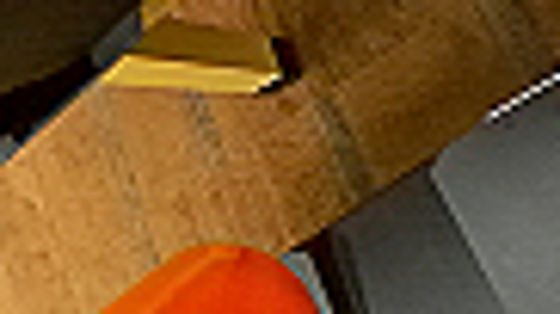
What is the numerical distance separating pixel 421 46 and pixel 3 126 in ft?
2.333

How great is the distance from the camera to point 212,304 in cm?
11.6

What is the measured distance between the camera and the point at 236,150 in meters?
1.138

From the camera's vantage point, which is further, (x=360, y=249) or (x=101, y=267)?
(x=101, y=267)

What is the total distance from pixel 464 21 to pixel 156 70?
443 millimetres

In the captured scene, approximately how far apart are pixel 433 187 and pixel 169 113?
78.8cm

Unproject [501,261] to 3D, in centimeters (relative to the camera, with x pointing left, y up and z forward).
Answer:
(-20.5, -9.8, 52.5)

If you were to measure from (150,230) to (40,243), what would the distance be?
61.0 cm

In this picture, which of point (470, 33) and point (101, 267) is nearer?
point (470, 33)

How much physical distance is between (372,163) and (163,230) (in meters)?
0.605

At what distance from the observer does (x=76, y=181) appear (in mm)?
1566

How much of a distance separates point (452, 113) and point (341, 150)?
20.2 cm

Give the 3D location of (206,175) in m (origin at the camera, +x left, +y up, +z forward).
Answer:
(0.160, -0.041, 1.203)

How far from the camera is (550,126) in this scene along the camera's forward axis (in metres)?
0.498

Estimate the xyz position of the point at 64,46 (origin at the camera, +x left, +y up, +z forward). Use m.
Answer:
(0.079, 0.041, 0.203)

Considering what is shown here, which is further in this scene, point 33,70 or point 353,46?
point 353,46

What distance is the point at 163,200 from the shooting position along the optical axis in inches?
51.68

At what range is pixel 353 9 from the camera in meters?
0.936

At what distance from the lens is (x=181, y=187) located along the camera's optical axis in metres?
1.264

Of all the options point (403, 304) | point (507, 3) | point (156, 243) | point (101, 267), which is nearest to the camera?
point (403, 304)

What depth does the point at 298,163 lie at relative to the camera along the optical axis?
1035mm

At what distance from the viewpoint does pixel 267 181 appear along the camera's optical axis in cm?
108.7

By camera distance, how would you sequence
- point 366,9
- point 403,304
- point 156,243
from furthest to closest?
1. point 156,243
2. point 366,9
3. point 403,304
